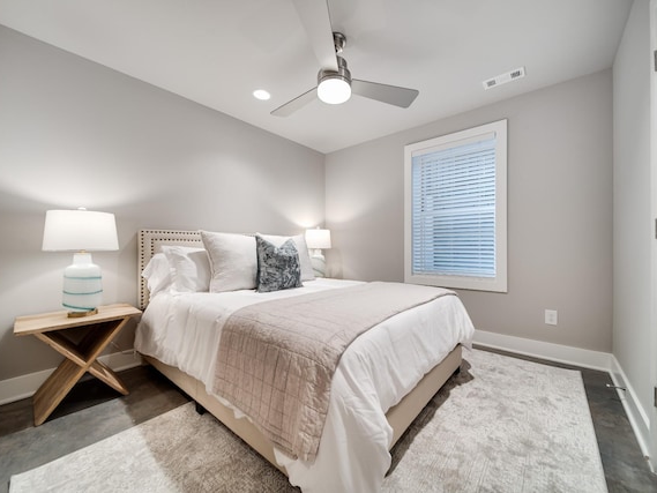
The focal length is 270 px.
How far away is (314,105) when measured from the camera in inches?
113

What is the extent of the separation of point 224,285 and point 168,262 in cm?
51

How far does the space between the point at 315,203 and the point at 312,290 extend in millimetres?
2062

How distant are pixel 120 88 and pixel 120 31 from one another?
575 mm

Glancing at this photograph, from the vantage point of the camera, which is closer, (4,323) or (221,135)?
(4,323)

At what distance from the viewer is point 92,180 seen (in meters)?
2.23

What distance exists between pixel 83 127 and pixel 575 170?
4.09 m

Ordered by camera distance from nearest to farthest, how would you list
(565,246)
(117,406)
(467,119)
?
1. (117,406)
2. (565,246)
3. (467,119)

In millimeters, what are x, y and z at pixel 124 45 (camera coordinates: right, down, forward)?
(-1500, -1478, 2056)

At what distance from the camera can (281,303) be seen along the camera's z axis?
1.67 m

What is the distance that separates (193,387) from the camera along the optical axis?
1736 mm

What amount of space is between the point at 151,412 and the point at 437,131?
3.65 m

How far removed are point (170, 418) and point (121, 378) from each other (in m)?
0.86

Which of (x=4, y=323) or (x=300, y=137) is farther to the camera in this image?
(x=300, y=137)

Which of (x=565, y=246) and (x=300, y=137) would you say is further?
(x=300, y=137)

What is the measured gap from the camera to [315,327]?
1218mm

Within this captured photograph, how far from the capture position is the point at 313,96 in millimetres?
2037

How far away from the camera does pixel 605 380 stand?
2.04m

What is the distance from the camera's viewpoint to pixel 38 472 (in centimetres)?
128

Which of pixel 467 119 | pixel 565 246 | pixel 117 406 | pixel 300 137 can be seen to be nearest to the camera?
pixel 117 406

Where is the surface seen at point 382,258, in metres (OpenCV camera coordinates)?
(0.73, 0.16, 3.64)

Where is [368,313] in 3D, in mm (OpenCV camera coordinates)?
(213, 349, 1423)

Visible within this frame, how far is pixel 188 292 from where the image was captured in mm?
2166
